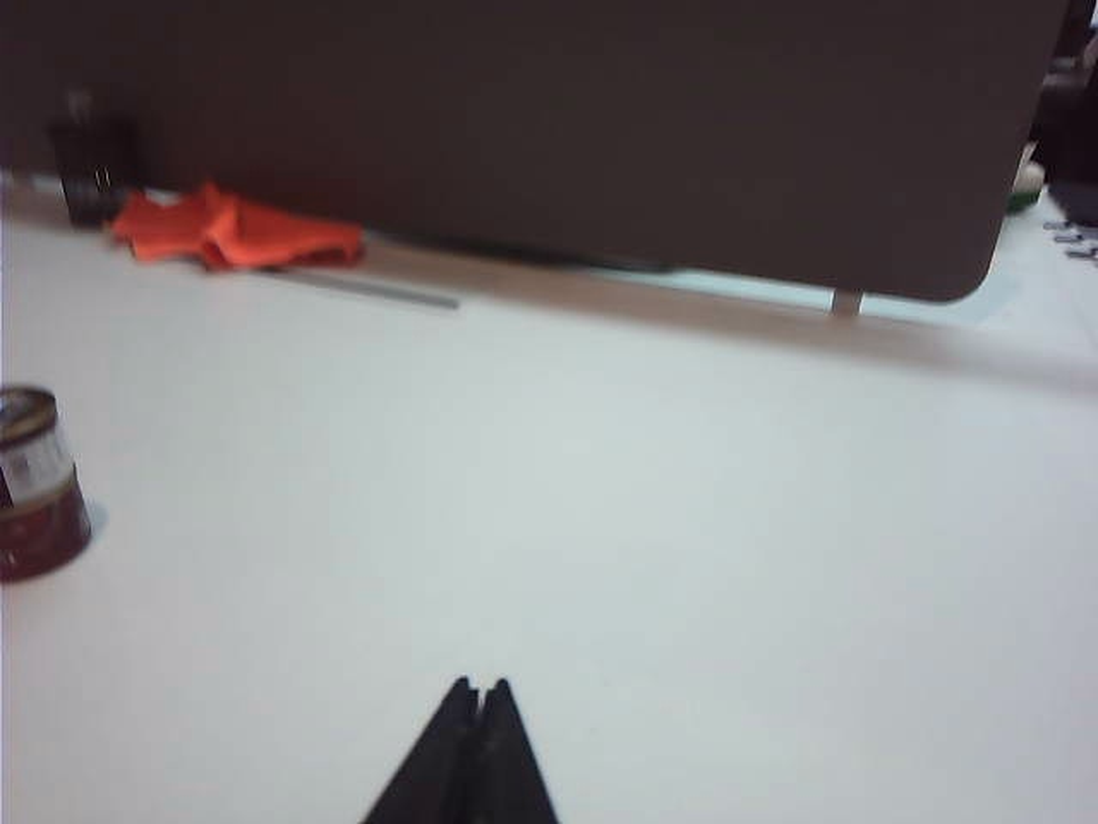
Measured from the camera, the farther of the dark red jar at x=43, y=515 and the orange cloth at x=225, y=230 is the orange cloth.
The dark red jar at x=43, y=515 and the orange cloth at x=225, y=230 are 46.8 cm apart.
